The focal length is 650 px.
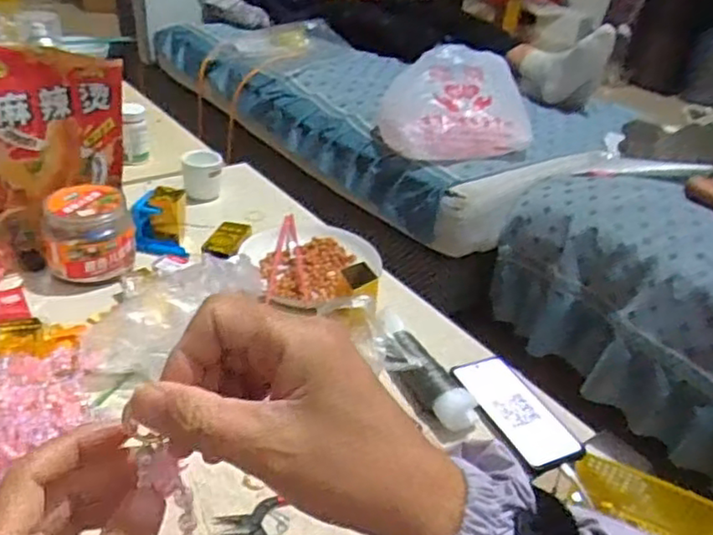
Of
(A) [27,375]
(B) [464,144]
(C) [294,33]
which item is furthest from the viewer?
(C) [294,33]

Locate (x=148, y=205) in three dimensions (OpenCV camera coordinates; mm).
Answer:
(-288, -86, 895)

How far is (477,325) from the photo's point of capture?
1.47 m

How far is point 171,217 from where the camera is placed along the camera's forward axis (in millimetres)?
905

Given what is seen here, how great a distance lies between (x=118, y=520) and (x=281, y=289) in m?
0.58

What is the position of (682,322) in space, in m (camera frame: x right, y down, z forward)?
(0.568, 0.096, 1.126)

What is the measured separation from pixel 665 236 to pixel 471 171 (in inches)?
15.95

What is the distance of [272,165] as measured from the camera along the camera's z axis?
6.029 feet

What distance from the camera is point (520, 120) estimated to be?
1.43 m

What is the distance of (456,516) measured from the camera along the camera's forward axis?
10.11 inches

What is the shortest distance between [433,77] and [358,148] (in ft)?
0.76

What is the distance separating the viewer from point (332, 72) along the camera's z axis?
1798 mm

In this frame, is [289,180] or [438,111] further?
[289,180]

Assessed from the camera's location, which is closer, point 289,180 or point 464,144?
point 464,144

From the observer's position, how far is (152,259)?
2.946 ft

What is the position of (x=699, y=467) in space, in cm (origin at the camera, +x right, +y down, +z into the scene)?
(61.2, 35.8, 115.3)

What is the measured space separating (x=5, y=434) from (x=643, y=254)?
3.431ft

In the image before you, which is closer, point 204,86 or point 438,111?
point 438,111

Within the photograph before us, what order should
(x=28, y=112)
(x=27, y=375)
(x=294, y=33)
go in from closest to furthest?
1. (x=27, y=375)
2. (x=28, y=112)
3. (x=294, y=33)

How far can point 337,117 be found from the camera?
1.59m

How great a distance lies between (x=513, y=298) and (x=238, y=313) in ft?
3.91

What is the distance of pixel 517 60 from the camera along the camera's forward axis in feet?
5.97

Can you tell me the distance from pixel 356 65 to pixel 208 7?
0.70 metres
